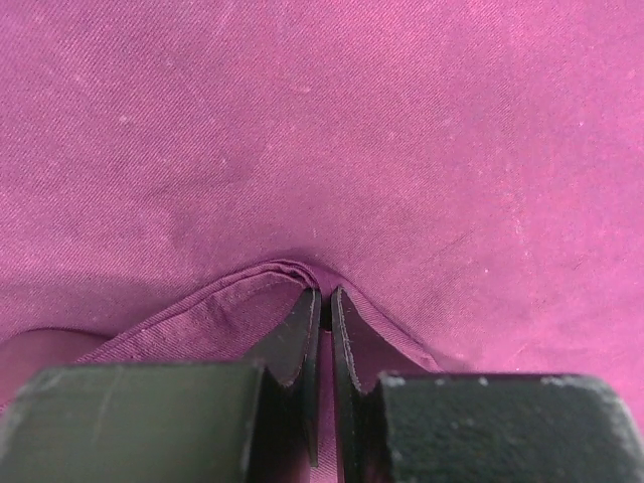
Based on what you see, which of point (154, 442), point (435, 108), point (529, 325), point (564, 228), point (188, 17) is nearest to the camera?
point (154, 442)

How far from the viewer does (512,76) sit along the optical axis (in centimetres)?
12.3

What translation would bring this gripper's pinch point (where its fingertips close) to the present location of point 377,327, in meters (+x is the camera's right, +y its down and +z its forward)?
(0.021, 0.014, 0.010)

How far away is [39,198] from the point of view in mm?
119

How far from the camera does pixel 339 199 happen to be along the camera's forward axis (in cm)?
13.4

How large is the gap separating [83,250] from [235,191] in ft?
0.18

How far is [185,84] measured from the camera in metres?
0.11

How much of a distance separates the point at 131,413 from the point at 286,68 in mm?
103

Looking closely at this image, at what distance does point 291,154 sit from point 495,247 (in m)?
0.09

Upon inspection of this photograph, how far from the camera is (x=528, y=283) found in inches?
6.46

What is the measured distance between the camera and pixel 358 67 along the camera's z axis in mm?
115

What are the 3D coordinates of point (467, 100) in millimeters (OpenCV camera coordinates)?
(43, -47, 124)

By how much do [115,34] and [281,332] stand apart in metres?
0.09

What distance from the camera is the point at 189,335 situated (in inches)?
5.56

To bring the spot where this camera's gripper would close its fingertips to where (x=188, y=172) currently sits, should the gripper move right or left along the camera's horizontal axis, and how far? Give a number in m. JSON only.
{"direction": "left", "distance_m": 0.042}

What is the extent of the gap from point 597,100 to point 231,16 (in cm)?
11.9

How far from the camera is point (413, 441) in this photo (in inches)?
1.18

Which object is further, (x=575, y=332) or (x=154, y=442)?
(x=575, y=332)

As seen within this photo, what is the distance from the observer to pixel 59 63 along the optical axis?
0.336ft

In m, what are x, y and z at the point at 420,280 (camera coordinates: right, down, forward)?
(0.035, 0.013, 0.155)

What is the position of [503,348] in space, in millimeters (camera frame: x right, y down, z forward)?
(80, 46, 181)

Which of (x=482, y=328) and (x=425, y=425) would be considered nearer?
(x=425, y=425)

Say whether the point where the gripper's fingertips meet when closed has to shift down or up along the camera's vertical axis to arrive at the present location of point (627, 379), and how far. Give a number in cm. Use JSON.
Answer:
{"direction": "down", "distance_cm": 5.2}

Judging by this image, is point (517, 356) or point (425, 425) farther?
point (517, 356)

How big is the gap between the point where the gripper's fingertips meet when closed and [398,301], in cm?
3.1

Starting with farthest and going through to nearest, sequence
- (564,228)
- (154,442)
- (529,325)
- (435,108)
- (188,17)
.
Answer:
(529,325) > (564,228) > (435,108) > (188,17) > (154,442)
